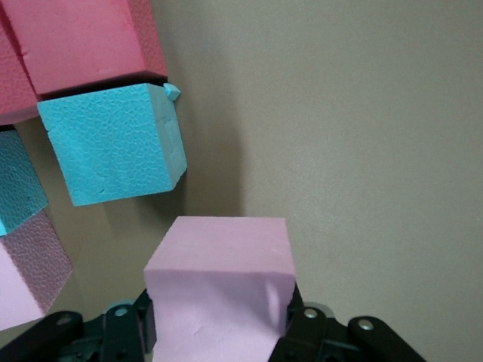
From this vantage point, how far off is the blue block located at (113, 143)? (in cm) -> 15.6
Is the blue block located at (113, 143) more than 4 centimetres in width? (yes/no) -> yes
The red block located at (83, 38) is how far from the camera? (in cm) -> 14.2
